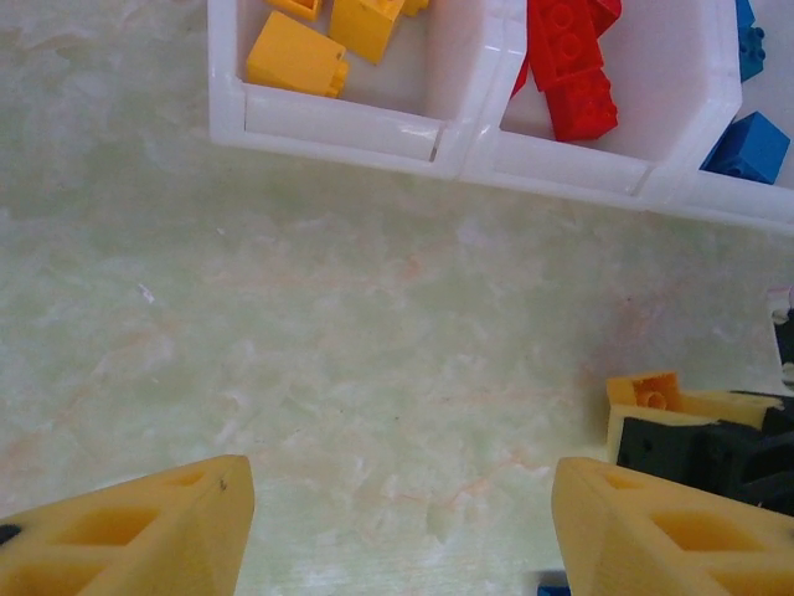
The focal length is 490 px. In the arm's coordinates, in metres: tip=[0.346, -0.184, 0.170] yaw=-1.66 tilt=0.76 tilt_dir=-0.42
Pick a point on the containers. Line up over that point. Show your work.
Containers: at (360, 130)
Going straight down, the gripper lands at: (311, 417)
Offset right in the image ~ 0.010 m
Offset up in the image ~ 0.131 m
Image right, in the arm's axes = (cos(yaw), sin(yaw)) = (cos(-1.66), sin(-1.66)) = (-0.089, -0.996)
Image up, in the arm's axes = (-sin(yaw), cos(yaw)) = (0.996, -0.089)
Move = offset right * image right + offset up * image up = 0.010 * (-0.089, -0.996) + 0.131 * (0.996, -0.089) = (0.130, -0.022) m
Goal = tip + move = (0.346, -0.184) + (0.130, -0.022) = (0.476, -0.206) m
Distance to move = sqrt(0.130**2 + (-0.022)**2) = 0.132 m
Already lined up (within 0.02 m)? 0.132 >= 0.02, so no
